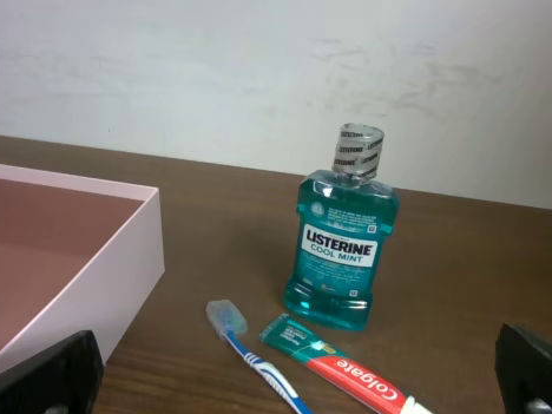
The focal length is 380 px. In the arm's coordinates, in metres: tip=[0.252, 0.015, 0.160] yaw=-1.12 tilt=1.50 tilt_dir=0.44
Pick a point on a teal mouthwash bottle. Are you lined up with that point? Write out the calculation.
Teal mouthwash bottle: at (347, 208)
Spot straight below the gripper: below the picture
Gap right in the picture ≈ 0.051 m
Gap up in the picture ≈ 0.180 m
Picture right, in the arm's axes = (cos(yaw), sin(yaw)) = (cos(-1.12), sin(-1.12)) = (0.436, -0.900)
Picture up, in the arm's axes = (-sin(yaw), cos(yaw)) = (0.900, 0.436)
Move = gap right × picture right + gap up × picture up = 0.051 × (0.436, -0.900) + 0.180 × (0.900, 0.436) = (0.184, 0.033) m
New position = tip + move = (0.252, 0.015) + (0.184, 0.033) = (0.436, 0.048) m
Length of the move = √(0.184² + 0.033²) = 0.187 m
Lined up (within 0.02 m)? 0.187 ≥ 0.02, so no
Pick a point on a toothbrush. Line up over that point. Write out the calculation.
Toothbrush: at (223, 314)
Spot straight below the gripper: below the picture
Gap right in the picture ≈ -0.036 m
Gap up in the picture ≈ 0.180 m
Picture right, in the arm's axes = (cos(yaw), sin(yaw)) = (cos(-1.12), sin(-1.12)) = (0.436, -0.900)
Picture up, in the arm's axes = (-sin(yaw), cos(yaw)) = (0.900, 0.436)
Move = gap right × picture right + gap up × picture up = -0.036 × (0.436, -0.900) + 0.180 × (0.900, 0.436) = (0.146, 0.111) m
New position = tip + move = (0.252, 0.015) + (0.146, 0.111) = (0.398, 0.126) m
Length of the move = √(0.146² + 0.111²) = 0.183 m
Lined up to begin with (within 0.02 m)? 0.183 ≥ 0.02, so no
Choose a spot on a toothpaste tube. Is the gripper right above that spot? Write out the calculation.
Toothpaste tube: at (370, 385)
Spot straight below the gripper: below the picture
Gap right in the picture ≈ 0.077 m
Gap up in the picture ≈ 0.111 m
Picture right, in the arm's axes = (cos(yaw), sin(yaw)) = (cos(-1.12), sin(-1.12)) = (0.436, -0.900)
Picture up, in the arm's axes = (-sin(yaw), cos(yaw)) = (0.900, 0.436)
Move = gap right × picture right + gap up × picture up = 0.077 × (0.436, -0.900) + 0.111 × (0.900, 0.436) = (0.133, -0.021) m
New position = tip + move = (0.252, 0.015) + (0.133, -0.021) = (0.385, -0.006) m
Length of the move = √(0.133² + (-0.021)²) = 0.135 m
Lined up (within 0.02 m)? 0.135 ≥ 0.02, so no
